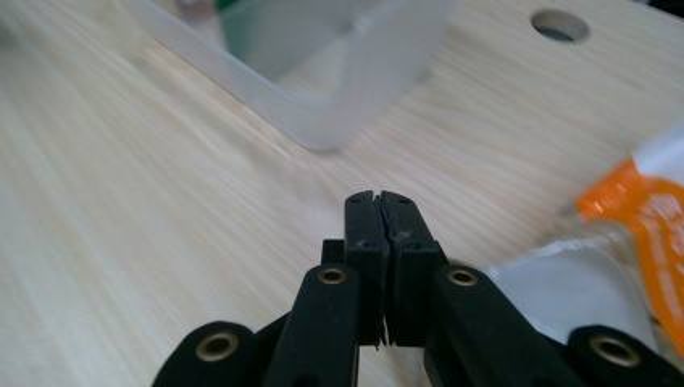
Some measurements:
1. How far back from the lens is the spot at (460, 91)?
That's 258 mm.
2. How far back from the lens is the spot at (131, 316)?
That's 171 mm.
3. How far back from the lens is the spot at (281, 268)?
That's 185 mm.
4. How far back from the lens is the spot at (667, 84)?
That's 264 mm.
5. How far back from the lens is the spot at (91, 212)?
That's 202 mm.
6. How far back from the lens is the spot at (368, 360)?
That's 161 mm.
